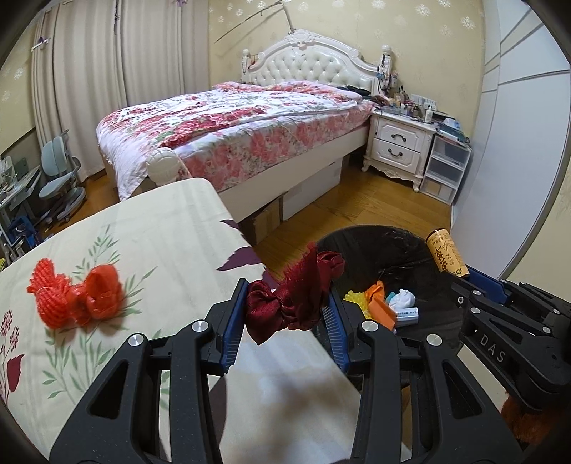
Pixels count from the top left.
Q: Depth of the surface at (x=118, y=108) from the viewer?
A: Close to 1.73 m.
Q: Nearer to camera: the surface at (x=420, y=167), or the surface at (x=333, y=407)?
A: The closer one is the surface at (x=333, y=407).
Q: Depth order question: does the surface at (x=136, y=346) come after the surface at (x=357, y=47) going away from the camera?
A: No.
Q: Give the depth of the surface at (x=301, y=282) relative to the camera.
A: The depth is 0.10 m.
Q: Would you say the surface at (x=328, y=63) lies more than 0.9 m from where the camera is?
A: Yes.
Q: Next, the distance between the surface at (x=118, y=108) and the surface at (x=333, y=407).
A: Approximately 3.02 m.
